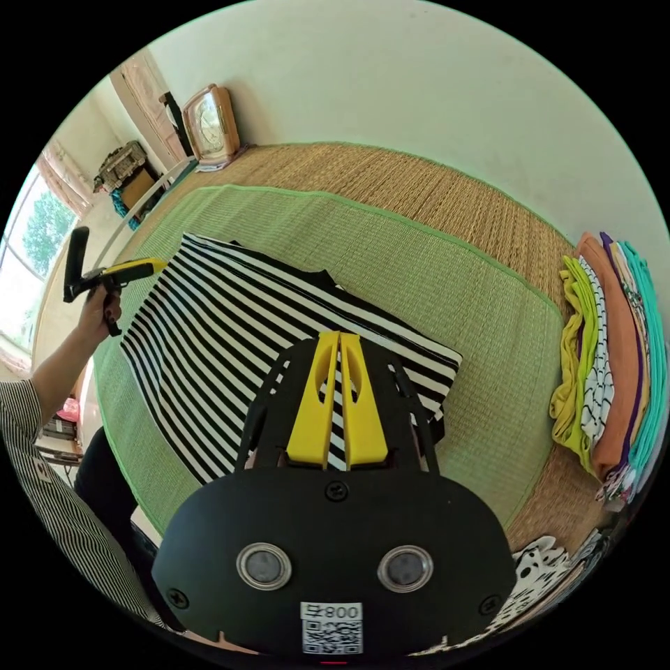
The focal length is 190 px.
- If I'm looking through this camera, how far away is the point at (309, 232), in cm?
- 28.7 centimeters
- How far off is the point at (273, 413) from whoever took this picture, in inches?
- 2.8 inches
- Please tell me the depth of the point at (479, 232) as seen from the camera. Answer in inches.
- 9.6 inches
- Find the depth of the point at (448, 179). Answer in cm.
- 28.7 centimeters
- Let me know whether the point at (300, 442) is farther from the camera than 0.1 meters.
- no
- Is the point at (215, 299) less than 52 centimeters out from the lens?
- yes
